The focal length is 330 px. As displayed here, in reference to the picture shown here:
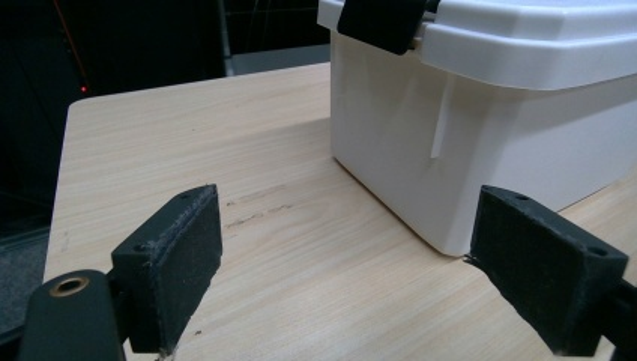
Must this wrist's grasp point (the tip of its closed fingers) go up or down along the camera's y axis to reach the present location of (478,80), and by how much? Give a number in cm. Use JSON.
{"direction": "up", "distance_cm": 5.5}

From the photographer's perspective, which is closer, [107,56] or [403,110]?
[403,110]

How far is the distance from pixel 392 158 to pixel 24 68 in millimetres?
1246

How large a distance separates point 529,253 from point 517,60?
101 mm

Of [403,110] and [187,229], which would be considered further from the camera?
[403,110]

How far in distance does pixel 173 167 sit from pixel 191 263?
260 mm

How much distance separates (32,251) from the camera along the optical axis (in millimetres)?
1073

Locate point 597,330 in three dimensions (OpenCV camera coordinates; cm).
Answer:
(5.9, 3.2, 6.9)

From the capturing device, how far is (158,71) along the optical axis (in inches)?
53.63

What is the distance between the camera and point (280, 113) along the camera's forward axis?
1.345ft

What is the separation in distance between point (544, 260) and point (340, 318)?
0.141m

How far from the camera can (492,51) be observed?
0.478ft

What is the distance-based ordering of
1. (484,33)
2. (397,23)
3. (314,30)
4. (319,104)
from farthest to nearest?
(314,30) > (319,104) > (397,23) > (484,33)

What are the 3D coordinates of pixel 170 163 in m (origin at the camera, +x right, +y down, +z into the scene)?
(-0.146, -0.017, 0.320)

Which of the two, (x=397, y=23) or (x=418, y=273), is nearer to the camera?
(x=397, y=23)

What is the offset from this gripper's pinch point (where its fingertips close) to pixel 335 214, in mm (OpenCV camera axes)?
(4, 20, 153)

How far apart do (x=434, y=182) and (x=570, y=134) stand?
0.298 ft

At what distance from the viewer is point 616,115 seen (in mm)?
227

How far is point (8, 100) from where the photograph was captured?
995mm

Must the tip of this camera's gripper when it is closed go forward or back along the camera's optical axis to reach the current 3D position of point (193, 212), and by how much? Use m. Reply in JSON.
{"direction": "back", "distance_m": 0.032}

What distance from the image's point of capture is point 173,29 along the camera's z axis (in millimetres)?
1309

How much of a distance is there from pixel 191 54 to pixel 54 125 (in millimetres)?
579

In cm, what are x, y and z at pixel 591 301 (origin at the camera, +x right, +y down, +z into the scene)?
(5.6, 2.5, 6.6)

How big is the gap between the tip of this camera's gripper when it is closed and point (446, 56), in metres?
0.104

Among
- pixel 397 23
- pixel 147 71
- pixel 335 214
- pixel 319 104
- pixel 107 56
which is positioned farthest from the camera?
pixel 147 71

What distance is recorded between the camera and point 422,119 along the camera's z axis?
205mm

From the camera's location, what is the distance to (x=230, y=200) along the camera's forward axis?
27.8cm
